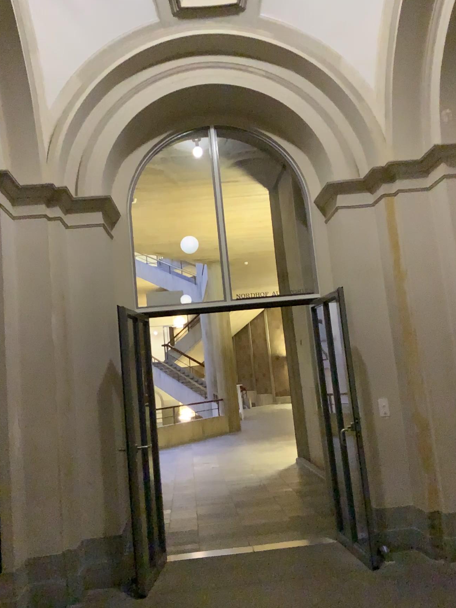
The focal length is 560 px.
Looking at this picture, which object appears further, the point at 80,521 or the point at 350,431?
the point at 350,431

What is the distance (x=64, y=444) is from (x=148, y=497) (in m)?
0.83

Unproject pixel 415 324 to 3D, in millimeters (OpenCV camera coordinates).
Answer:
(1521, 164, 4543)

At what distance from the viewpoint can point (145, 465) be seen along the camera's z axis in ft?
15.0

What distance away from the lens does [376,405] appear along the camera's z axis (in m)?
4.76

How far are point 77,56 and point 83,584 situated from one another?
13.4 ft

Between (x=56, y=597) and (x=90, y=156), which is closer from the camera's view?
(x=56, y=597)

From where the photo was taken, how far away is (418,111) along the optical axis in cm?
440

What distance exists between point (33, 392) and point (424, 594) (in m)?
3.01

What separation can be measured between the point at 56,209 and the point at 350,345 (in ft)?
8.88

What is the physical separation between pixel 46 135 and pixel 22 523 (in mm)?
2956

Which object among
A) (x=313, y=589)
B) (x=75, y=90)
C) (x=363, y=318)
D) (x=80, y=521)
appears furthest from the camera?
(x=363, y=318)

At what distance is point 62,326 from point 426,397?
295 centimetres

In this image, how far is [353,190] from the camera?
485cm

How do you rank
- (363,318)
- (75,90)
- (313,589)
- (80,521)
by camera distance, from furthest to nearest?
(363,318) → (75,90) → (80,521) → (313,589)

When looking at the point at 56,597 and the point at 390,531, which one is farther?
the point at 390,531

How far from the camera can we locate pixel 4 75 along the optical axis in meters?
4.05

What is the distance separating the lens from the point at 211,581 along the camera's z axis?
412 cm

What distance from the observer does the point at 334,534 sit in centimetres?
483

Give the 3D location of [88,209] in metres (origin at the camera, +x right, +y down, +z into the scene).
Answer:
(-1.21, -0.82, 4.78)

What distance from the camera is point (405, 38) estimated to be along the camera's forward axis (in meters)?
4.38

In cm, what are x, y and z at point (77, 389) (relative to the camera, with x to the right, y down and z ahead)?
(-119, 68, 442)

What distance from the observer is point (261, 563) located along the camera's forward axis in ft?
14.4
